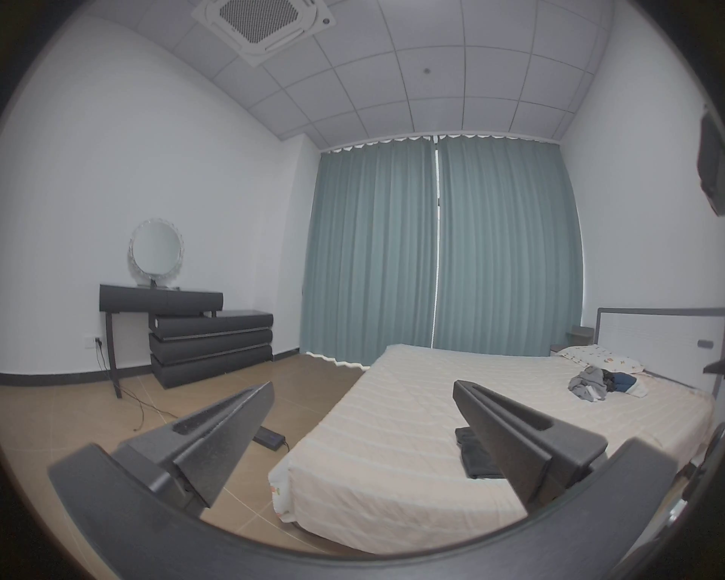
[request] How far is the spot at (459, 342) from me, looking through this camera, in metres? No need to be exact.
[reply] 1.8
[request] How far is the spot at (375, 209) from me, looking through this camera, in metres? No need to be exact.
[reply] 2.2
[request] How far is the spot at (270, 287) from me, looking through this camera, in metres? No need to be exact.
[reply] 2.2
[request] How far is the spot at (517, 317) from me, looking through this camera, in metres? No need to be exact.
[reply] 1.6
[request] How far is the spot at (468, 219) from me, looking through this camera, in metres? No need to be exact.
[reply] 1.8
